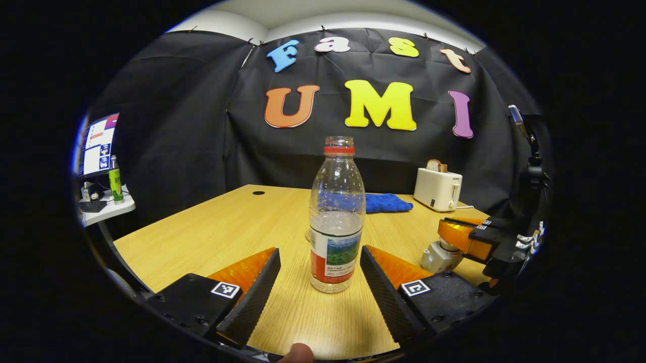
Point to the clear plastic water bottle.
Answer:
(336, 216)

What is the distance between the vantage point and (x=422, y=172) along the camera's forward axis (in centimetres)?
54.9

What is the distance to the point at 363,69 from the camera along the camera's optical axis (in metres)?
0.587

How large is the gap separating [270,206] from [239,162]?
17.62 inches

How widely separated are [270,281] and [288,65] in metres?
1.045

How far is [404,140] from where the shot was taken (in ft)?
1.990

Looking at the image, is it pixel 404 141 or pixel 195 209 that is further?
pixel 404 141

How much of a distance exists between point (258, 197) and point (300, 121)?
0.433 m

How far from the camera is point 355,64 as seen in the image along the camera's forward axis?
59.2 centimetres

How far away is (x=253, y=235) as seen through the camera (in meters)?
0.301

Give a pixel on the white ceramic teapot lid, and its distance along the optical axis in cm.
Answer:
(445,245), 15.1 cm

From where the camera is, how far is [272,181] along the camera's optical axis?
2.490 ft

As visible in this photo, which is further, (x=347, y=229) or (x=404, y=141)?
(x=404, y=141)

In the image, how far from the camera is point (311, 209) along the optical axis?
0.144 meters

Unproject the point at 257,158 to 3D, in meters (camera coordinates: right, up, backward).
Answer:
(-0.324, 0.144, -0.739)

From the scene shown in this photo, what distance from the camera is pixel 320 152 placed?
2.236ft

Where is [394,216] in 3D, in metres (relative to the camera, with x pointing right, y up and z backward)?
(0.215, -0.112, -0.433)

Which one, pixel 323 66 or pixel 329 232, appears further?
pixel 323 66

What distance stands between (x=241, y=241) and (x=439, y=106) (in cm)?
94.2
